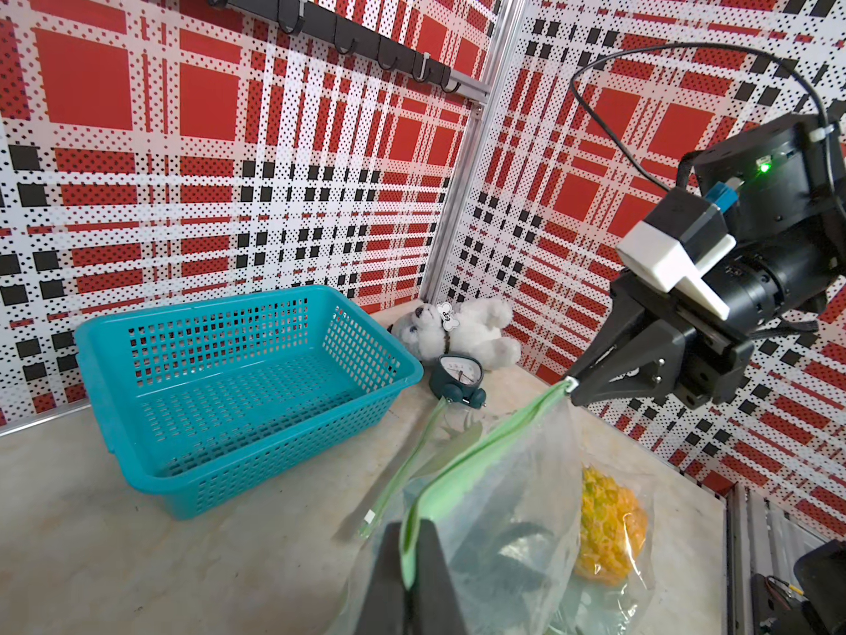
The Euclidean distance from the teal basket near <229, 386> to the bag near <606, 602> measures 533mm.
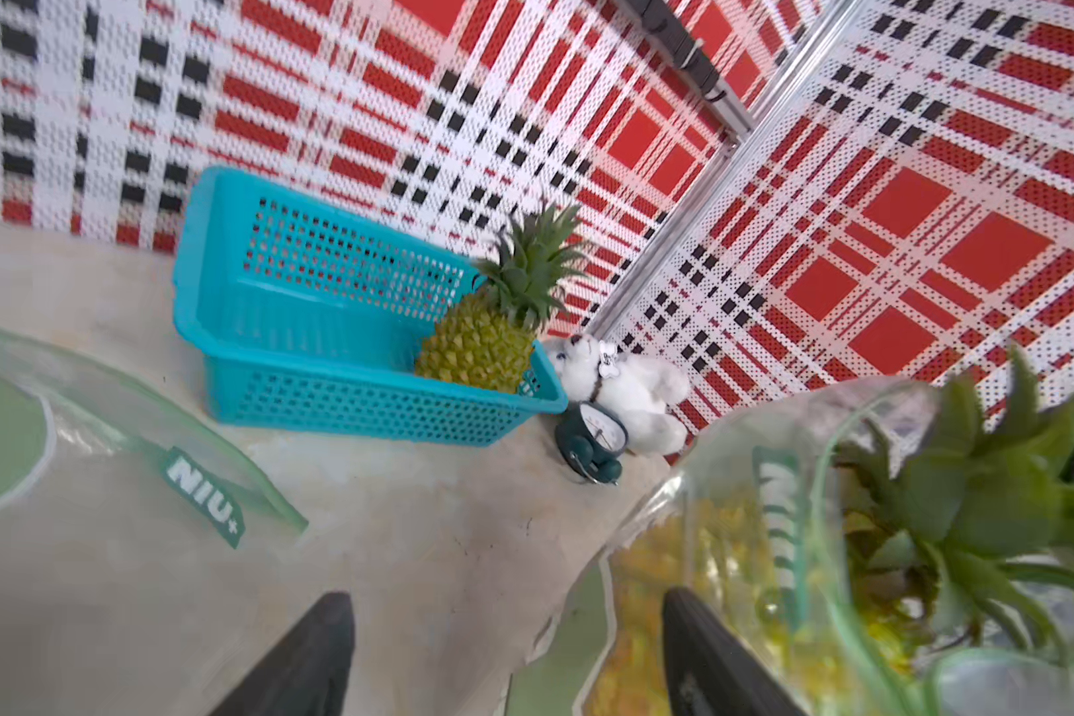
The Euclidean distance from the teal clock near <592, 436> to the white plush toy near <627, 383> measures 99mm.
